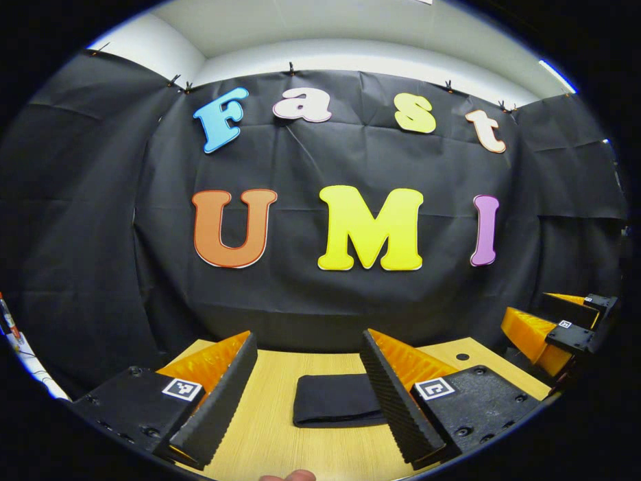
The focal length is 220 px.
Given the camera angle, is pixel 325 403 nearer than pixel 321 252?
Yes

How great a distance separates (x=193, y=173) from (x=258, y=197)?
0.982 ft

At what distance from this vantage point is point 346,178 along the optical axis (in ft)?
2.284

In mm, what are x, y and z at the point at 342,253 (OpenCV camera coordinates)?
(69, 46, 687)

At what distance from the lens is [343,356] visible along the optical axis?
67.5 centimetres

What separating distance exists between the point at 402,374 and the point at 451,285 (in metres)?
0.775

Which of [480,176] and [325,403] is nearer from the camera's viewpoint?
[325,403]

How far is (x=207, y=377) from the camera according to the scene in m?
0.070

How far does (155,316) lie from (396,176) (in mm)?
1105

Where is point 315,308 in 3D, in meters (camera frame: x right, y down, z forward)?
(-0.017, 0.250, 0.680)

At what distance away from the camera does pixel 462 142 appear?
0.681 m

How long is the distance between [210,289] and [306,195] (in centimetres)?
48.3

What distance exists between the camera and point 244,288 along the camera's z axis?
0.673 meters

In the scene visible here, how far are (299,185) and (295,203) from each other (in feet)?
0.228

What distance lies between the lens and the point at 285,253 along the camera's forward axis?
0.683 meters

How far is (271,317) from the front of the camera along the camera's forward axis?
2.198ft

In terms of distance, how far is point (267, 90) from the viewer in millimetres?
705

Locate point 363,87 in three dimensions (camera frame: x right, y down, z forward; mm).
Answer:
(185, -734, 701)

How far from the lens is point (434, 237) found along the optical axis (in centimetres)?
70.1

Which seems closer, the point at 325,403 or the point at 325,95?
the point at 325,403

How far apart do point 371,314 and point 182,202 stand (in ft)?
2.660
